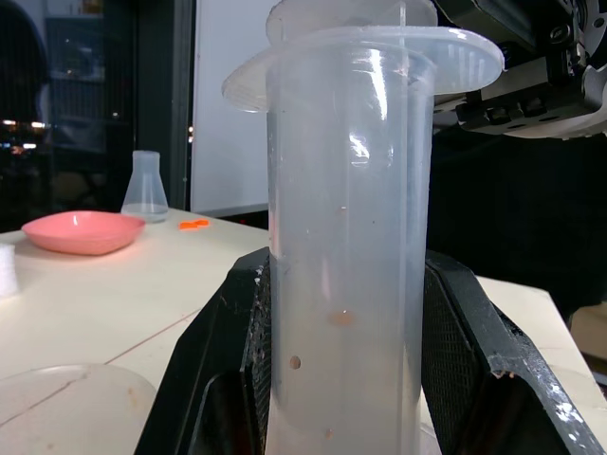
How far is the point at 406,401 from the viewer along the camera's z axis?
8.1 cm

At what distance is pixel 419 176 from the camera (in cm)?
7.8

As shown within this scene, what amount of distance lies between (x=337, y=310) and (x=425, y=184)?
1.30 inches

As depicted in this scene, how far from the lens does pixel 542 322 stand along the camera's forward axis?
510 millimetres

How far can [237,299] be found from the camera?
3.00 inches

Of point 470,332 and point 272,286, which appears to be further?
point 272,286

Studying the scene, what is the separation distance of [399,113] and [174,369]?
64 millimetres

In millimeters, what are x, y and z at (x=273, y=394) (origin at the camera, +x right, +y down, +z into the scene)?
(-7, 39, 87)

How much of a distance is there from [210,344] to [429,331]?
0.05 metres

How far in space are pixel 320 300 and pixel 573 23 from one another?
0.11m

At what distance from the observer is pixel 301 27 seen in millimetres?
82

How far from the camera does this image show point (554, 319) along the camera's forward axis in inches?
20.74

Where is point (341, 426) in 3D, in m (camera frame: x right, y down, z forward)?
(0.008, 0.042, 0.079)

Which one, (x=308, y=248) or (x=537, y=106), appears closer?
(x=308, y=248)

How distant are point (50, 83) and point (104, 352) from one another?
957mm

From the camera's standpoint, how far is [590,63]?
11.2 centimetres

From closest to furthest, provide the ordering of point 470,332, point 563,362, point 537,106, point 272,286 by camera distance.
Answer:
point 470,332
point 272,286
point 537,106
point 563,362

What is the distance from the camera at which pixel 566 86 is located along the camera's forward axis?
0.360 feet

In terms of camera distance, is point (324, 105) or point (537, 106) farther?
point (537, 106)

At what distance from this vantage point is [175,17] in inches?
41.71

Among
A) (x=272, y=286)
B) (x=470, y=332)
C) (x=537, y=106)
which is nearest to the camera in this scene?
(x=470, y=332)

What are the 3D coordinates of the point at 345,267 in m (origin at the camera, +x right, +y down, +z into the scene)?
(0.009, 0.008, 0.076)
